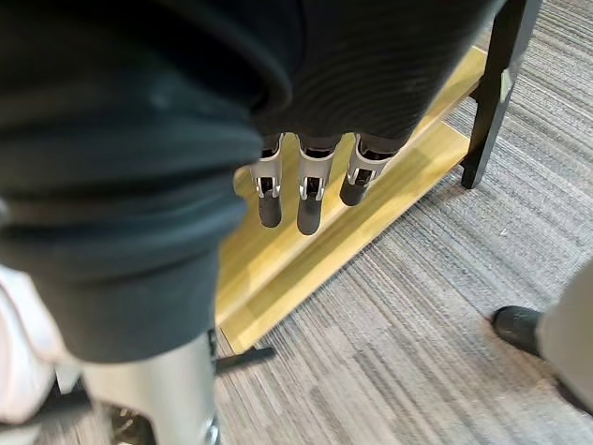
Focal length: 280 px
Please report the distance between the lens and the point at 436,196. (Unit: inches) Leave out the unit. 21.6
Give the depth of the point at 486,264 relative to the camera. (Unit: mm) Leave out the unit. 493
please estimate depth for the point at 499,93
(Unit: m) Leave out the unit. 0.272
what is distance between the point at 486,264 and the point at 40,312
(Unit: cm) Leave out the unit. 59.3
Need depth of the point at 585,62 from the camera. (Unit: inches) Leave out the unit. 20.0
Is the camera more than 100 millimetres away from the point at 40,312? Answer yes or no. yes
